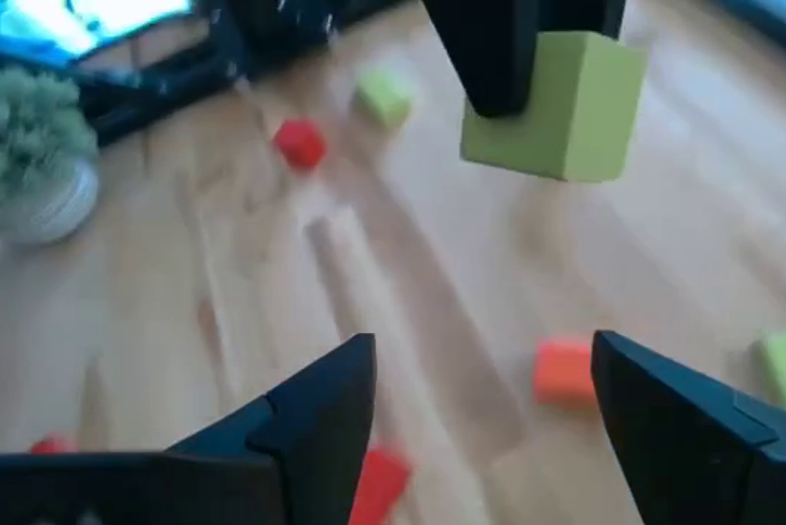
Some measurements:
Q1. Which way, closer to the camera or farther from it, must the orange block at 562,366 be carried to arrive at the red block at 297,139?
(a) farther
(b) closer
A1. (a)

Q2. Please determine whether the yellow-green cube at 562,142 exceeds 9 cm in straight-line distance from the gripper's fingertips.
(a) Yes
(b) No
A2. (b)

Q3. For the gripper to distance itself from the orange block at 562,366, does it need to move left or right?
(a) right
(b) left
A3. (b)

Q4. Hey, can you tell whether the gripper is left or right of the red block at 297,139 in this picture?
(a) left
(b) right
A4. (b)

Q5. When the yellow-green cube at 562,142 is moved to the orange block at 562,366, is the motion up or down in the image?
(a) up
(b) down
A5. (b)

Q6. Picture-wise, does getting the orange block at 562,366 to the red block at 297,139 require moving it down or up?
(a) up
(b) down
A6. (a)

